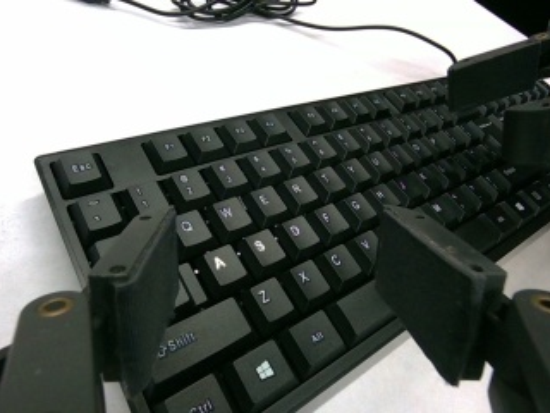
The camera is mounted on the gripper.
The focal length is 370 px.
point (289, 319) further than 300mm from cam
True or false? False.
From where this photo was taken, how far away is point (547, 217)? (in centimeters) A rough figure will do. Roughly 24cm.
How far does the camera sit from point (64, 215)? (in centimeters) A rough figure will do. Roughly 13cm.
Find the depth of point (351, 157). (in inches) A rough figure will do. Roughly 8in.
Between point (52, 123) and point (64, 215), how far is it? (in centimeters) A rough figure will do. Roughly 7cm.
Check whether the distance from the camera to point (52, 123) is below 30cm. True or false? True.
